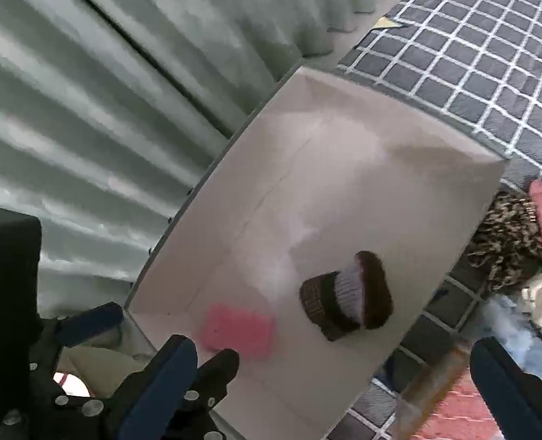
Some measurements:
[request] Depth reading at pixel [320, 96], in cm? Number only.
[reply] 31.9
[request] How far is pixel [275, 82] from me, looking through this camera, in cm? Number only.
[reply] 96.5
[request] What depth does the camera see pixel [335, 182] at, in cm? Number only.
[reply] 33.1
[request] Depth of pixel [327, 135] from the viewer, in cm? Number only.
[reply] 35.1
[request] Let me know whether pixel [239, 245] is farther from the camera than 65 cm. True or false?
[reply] false
